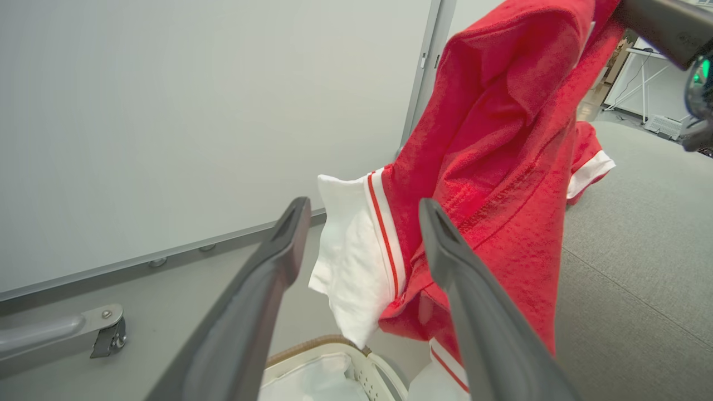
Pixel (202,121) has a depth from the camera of 19.4 inches.
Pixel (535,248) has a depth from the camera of 5.8 inches.
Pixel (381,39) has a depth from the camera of 23.9 inches.
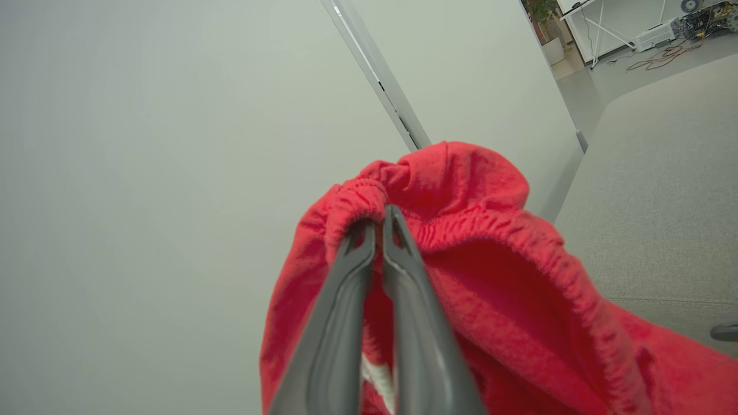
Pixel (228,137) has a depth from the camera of 18.5 inches.
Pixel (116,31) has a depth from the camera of 15.4 inches.
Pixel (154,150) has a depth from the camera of 16.0 inches.
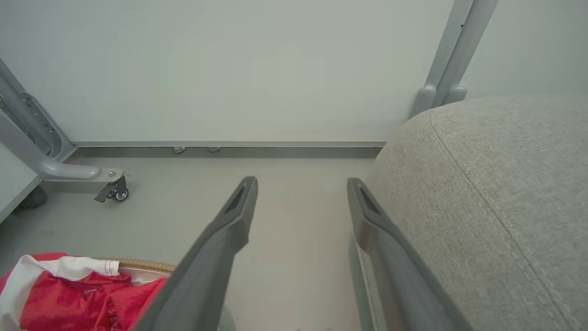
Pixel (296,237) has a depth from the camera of 19.2 inches.
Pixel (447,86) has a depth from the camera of 19.2 inches.
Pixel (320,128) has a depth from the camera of 22.8 inches.
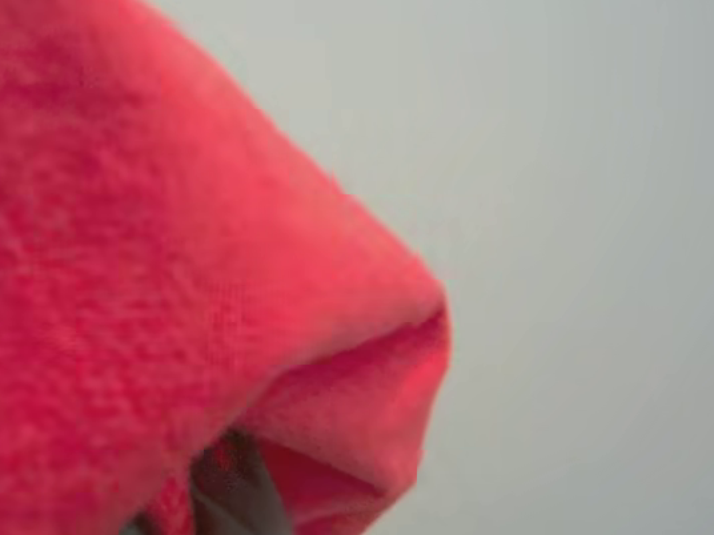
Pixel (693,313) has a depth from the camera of 21.6 inches.
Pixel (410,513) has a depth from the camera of 23.3 inches.
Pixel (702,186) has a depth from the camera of 20.9 inches.
